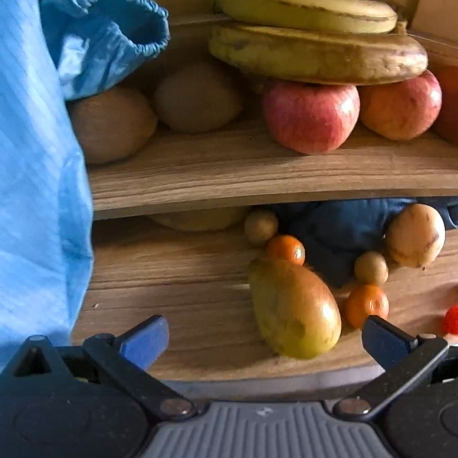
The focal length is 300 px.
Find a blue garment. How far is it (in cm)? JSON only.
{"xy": [12, 198], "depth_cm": 11.3}
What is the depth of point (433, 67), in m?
0.20
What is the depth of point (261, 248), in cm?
23.3
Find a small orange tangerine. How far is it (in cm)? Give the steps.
Pixel: (286, 247)
Endpoints: (268, 243), (304, 253)
Size in pixels = sqrt((304 - 268)^2 + (253 - 243)^2) = 37 px
Physical size: about 2.7 cm
Depth = focal length * physical size / size in pixels = 300 * 2.7 / 37 = 21.9 cm
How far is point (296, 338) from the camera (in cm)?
17.1
